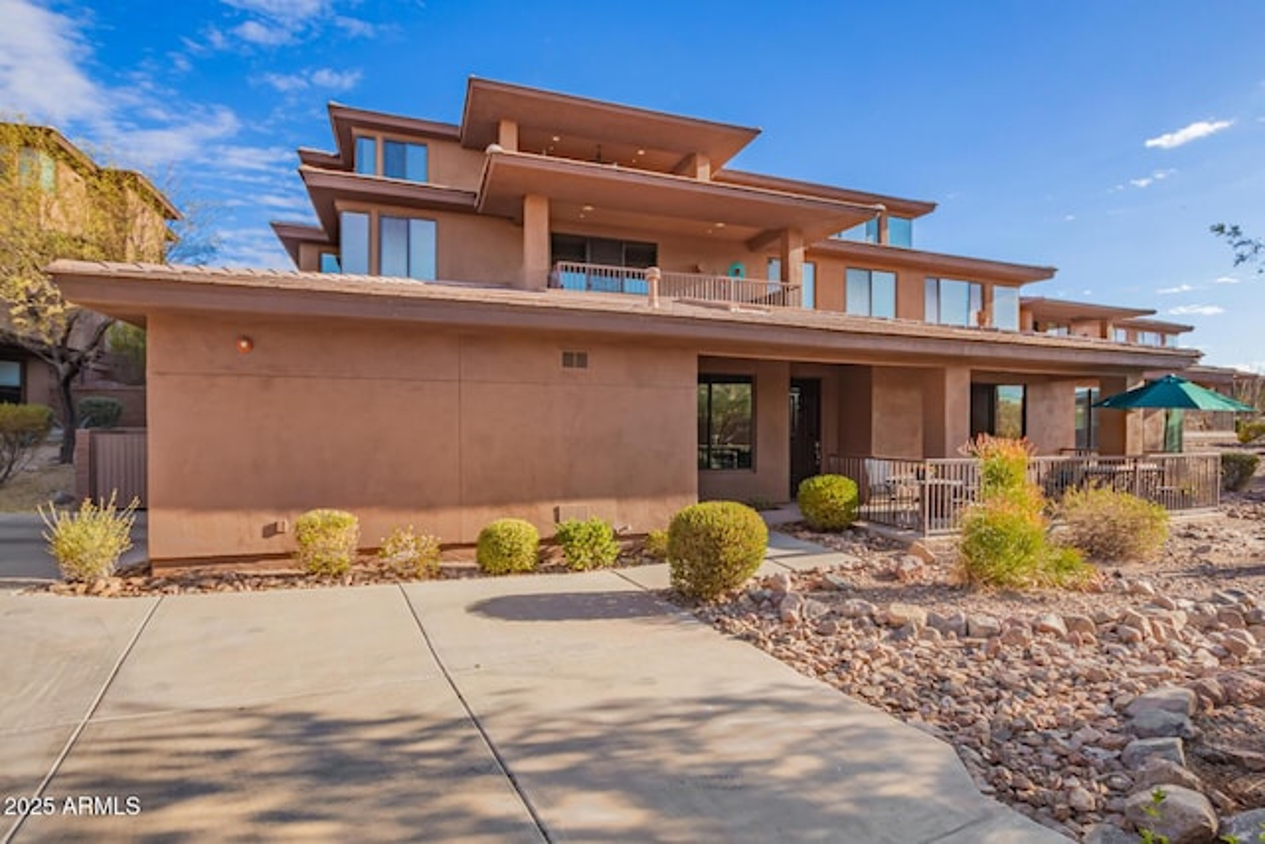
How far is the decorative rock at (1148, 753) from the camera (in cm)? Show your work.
Opposite edges: (1121, 756), (1184, 751)
True size ~ 36.2 cm
Apparent size = sqrt((1184 - 1121)**2 + (756 - 751)**2) = 63 px
Focal length ~ 630 px
Depth = focal length * true size / apparent size = 630 * 36.2 / 63 = 362.0 cm
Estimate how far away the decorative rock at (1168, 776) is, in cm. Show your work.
Opposite edges: (1133, 778), (1200, 779)
True size ~ 35.1 cm
Apparent size = sqrt((1200 - 1133)**2 + (779 - 778)**2) = 67 px
Depth = focal length * true size / apparent size = 630 * 35.1 / 67 = 330.0 cm
